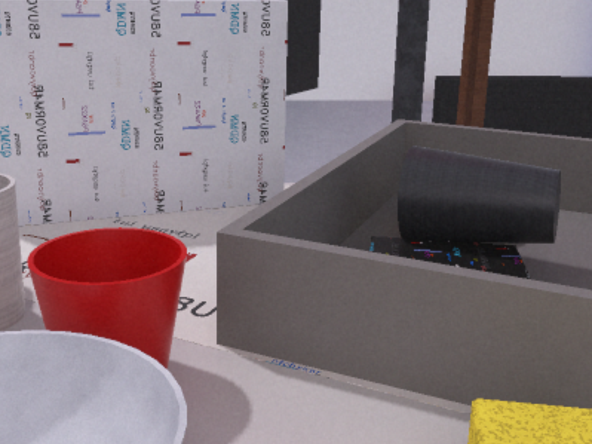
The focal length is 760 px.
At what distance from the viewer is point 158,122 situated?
0.693 metres

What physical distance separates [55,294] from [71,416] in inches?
2.44

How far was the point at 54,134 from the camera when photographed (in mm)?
663

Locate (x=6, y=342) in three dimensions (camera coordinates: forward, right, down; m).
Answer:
(0.369, -0.141, 0.058)

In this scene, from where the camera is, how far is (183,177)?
2.357 feet

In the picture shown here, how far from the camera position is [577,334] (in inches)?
15.29

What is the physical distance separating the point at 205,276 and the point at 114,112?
0.194m

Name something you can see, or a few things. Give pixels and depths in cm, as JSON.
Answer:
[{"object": "cup", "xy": [112, 303], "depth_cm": 38.6}]

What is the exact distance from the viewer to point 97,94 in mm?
665

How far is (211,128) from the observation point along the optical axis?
713 mm

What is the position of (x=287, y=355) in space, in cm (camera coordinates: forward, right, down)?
(46.3, -0.6, 8.1)

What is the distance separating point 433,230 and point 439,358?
7.21 inches

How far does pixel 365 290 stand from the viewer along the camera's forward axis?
42.9 centimetres

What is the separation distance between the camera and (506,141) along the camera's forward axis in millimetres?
757

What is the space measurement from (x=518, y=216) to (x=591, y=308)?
0.188 metres
